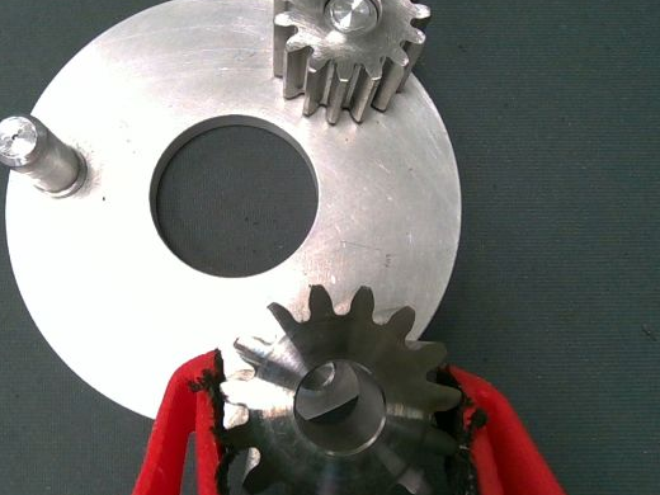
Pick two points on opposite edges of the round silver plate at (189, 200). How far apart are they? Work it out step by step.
Physical size ≈ 13.0 cm
Edges: (10, 255), (442, 123)
Apparent size = √((442 − 10)² + (255 − 123)²) = 452 px
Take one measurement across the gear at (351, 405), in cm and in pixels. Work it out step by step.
Physical size ≈ 3.4 cm
Edges: (234, 446), (426, 380)
Apparent size = √((426 − 234)² + (446 − 380)²) = 203 px
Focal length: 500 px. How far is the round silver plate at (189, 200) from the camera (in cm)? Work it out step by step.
Depth = focal length × physical size ÷ apparent size = 500 × 13.0 ÷ 452 = 14.4 cm
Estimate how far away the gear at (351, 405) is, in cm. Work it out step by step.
Depth = focal length × physical size ÷ apparent size = 500 × 3.4 ÷ 203 = 8.4 cm
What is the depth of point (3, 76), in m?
0.153
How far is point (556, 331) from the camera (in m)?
0.144
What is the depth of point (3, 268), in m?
0.144
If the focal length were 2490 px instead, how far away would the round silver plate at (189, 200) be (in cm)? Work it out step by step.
Depth = focal length × physical size ÷ apparent size = 2490 × 13.0 ÷ 452 = 71.6 cm
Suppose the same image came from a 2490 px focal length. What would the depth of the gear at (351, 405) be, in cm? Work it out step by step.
Depth = focal length × physical size ÷ apparent size = 2490 × 3.4 ÷ 203 = 41.7 cm
